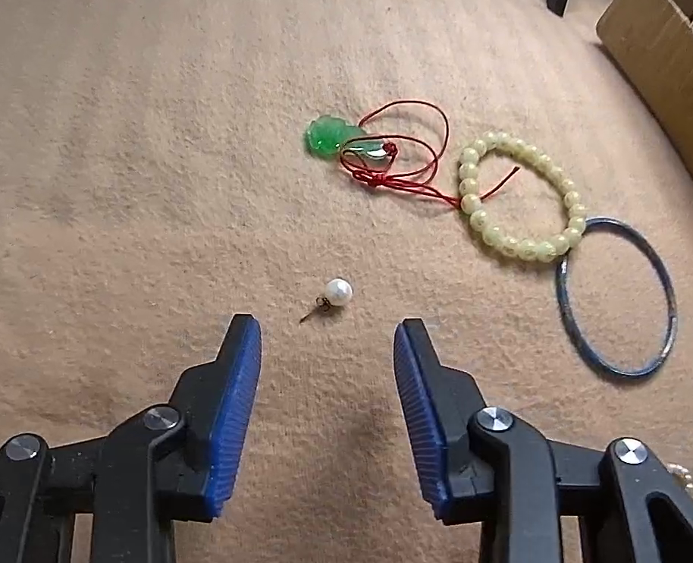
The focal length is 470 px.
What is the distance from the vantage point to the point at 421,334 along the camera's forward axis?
0.372 ft

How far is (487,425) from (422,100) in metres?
0.148

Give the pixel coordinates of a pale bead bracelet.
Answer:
(519, 208)

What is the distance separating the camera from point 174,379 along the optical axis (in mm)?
128

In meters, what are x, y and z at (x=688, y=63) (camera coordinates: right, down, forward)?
(0.187, -0.107, 0.181)

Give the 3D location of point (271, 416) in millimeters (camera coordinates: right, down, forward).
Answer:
(-21, 40, 130)

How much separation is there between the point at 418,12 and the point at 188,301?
0.185m

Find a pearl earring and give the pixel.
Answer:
[335, 297]

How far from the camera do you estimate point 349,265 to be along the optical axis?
0.499ft

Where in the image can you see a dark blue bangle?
(618, 299)

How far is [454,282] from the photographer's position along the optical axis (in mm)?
158

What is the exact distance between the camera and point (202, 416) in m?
0.081

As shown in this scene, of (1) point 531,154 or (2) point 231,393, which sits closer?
(2) point 231,393

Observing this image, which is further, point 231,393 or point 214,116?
point 214,116

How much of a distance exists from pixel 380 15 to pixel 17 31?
0.183m

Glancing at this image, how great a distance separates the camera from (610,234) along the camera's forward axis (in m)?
0.182

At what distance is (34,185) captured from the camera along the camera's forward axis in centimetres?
13.6

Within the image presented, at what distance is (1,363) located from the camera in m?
0.115

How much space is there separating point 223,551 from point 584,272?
0.161 metres

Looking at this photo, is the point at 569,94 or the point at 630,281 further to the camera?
the point at 569,94
